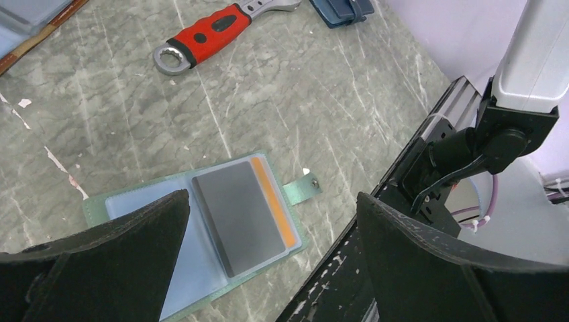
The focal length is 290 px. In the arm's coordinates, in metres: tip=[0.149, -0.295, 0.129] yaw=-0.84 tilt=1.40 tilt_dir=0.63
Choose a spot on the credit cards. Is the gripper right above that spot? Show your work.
Credit cards: at (238, 217)
Going straight down, the gripper lands at: (214, 236)
Gap right in the image ≈ 0.017 m
Gap up in the image ≈ 0.017 m
Image right, in the arm's axes = (cos(yaw), sin(yaw)) = (cos(-0.84), sin(-0.84)) = (0.667, -0.745)
Image up, in the arm's axes = (-sin(yaw), cos(yaw)) = (0.745, 0.667)
Move = gap right × image right + gap up × image up = 0.017 × (0.667, -0.745) + 0.017 × (0.745, 0.667) = (0.024, -0.001) m
Goal = tip + move = (0.149, -0.295) + (0.024, -0.001) = (0.173, -0.296) m
Length of the move = √(0.024² + (-0.001)²) = 0.024 m
Lined up (within 0.02 m)? 0.024 ≥ 0.02, so no
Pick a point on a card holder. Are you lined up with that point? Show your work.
Card holder: at (197, 262)
Going straight down, the gripper lands at: (214, 236)
Gap right in the image ≈ -0.010 m
Gap up in the image ≈ -0.020 m
Image right, in the arm's axes = (cos(yaw), sin(yaw)) = (cos(-0.84), sin(-0.84)) = (0.667, -0.745)
Image up, in the arm's axes = (-sin(yaw), cos(yaw)) = (0.745, 0.667)
Move = gap right × image right + gap up × image up = -0.010 × (0.667, -0.745) + (-0.020) × (0.745, 0.667) = (-0.022, -0.006) m
Goal = tip + move = (0.149, -0.295) + (-0.022, -0.006) = (0.127, -0.301) m
Length of the move = √((-0.022)² + (-0.006)²) = 0.023 m
Lined up (within 0.02 m)? 0.023 ≥ 0.02, so no
